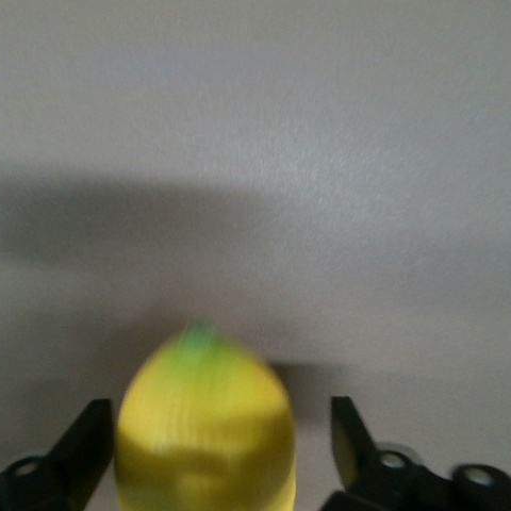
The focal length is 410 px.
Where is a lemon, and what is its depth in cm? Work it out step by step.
Position in the image: (205, 441)
Edges: (119, 418), (292, 418)
Size in the image = 292 − 119 = 173 px
True size ≈ 5.6 cm
Depth = focal length × true size / size in the image = 410 × 5.6 / 173 = 13.3 cm
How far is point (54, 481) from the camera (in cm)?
10.1
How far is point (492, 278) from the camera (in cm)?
17.3
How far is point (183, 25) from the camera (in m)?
0.149
